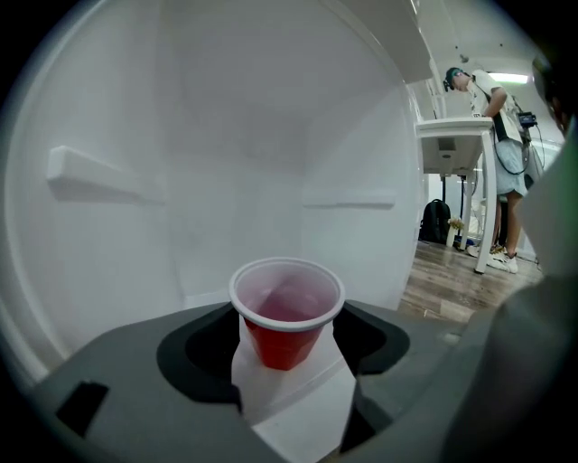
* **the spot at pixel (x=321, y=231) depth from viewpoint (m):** 0.196
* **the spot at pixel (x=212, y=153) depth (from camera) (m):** 0.135
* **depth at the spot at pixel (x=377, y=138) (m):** 0.120
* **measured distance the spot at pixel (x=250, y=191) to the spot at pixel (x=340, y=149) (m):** 0.129
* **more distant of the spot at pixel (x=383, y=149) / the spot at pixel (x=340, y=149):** spot at pixel (x=340, y=149)
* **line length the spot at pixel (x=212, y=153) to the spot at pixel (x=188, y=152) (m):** 0.028
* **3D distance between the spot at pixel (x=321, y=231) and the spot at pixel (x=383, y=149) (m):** 0.131
